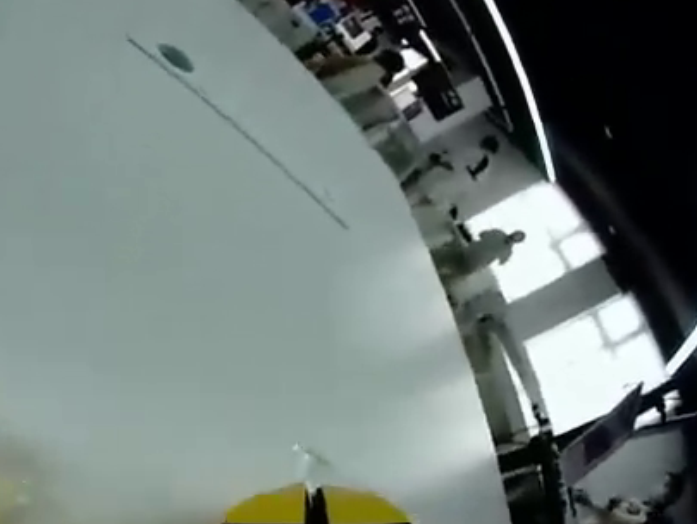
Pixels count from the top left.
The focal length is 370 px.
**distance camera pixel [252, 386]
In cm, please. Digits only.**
15.7

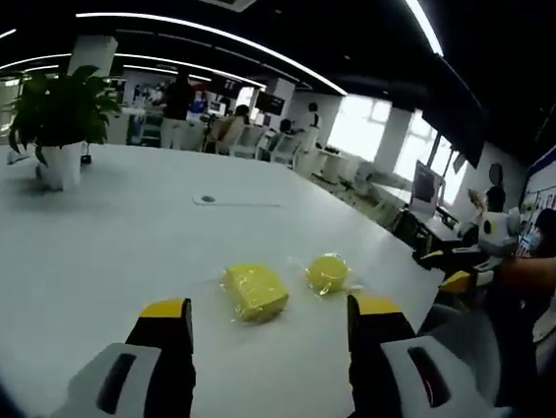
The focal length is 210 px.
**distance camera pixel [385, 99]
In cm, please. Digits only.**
437.3

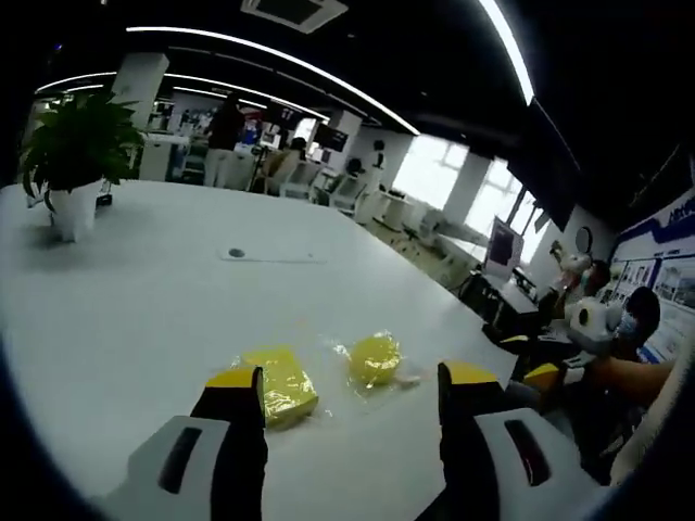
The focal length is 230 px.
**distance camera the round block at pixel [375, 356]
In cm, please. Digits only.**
33.5

